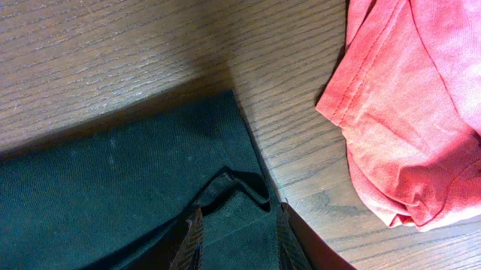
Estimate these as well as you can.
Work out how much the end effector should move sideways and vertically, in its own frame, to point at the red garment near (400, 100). right 11.0 cm / up 2.3 cm
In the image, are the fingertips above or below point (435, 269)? above
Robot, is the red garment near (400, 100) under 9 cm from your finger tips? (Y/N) N
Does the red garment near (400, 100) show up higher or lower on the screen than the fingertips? higher
